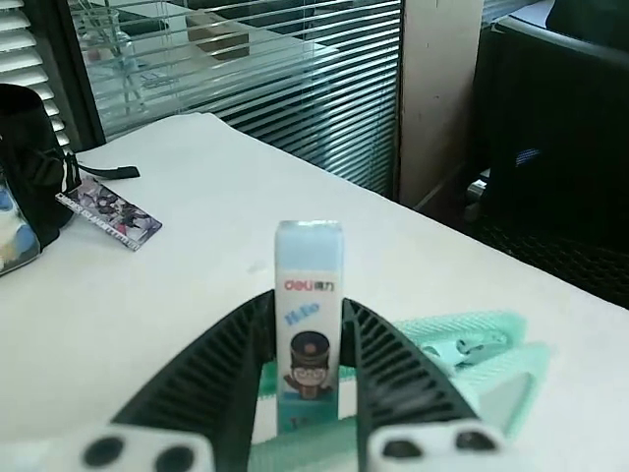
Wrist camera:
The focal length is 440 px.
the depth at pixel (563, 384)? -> Somewhere near 36.9 centimeters.
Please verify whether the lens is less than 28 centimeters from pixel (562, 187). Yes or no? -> no
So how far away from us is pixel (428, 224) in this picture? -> Close to 53.6 centimeters.
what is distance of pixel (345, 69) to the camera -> 110.6 centimeters or so.
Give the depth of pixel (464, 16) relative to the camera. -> It's about 140.2 centimeters away.
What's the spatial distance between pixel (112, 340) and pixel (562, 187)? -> 61.5 centimeters
